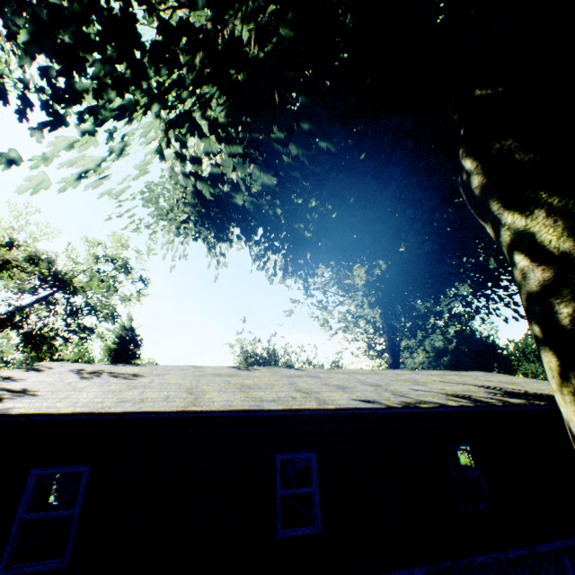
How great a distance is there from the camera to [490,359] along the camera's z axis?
245ft

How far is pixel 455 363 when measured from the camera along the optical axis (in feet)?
256

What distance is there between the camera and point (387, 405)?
7.03 m

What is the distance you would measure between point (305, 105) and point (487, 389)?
11.0 metres

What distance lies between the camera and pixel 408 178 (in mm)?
9781

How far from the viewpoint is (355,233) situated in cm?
891

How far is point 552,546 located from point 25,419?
12907mm

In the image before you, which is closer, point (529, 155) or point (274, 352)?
point (529, 155)

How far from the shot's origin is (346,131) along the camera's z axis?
9703 mm

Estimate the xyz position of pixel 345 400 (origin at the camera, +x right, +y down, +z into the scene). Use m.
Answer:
(1.48, 2.89, 7.36)

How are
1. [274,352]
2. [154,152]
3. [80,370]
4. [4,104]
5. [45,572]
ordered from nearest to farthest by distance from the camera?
[4,104], [45,572], [154,152], [80,370], [274,352]

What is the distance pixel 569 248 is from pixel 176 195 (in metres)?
9.09

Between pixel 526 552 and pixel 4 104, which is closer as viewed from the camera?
pixel 4 104

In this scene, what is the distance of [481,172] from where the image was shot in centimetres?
412

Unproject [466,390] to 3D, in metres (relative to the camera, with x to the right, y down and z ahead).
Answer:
(6.14, 3.52, 9.84)

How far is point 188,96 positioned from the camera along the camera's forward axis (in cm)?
579

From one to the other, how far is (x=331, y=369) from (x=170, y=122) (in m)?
11.3

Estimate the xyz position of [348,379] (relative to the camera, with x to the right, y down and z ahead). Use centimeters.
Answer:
(227, 345, 1078)

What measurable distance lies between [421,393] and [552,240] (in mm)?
6935

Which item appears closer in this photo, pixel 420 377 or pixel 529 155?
pixel 529 155

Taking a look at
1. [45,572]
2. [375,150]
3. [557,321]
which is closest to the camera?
[557,321]

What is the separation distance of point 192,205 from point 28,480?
24.4ft

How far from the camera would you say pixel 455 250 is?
12156 mm
